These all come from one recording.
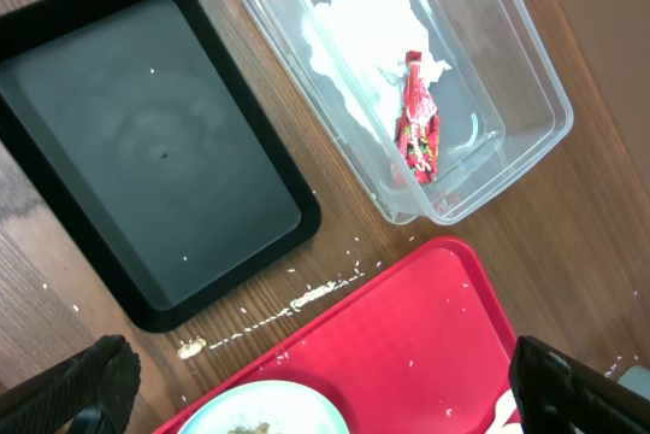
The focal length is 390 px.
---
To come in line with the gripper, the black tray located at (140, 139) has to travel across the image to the right.
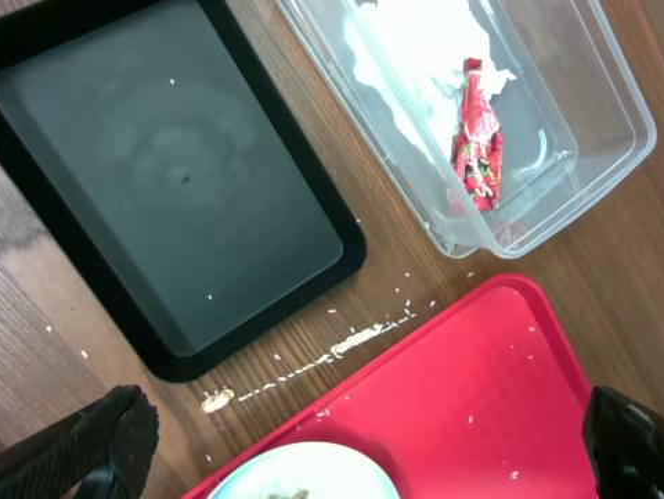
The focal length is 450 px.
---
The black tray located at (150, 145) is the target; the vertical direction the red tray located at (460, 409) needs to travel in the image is up.
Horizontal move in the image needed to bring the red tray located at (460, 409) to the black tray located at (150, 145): left.
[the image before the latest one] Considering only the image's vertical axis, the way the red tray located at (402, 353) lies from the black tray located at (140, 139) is down.
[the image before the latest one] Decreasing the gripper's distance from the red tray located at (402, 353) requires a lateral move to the right.
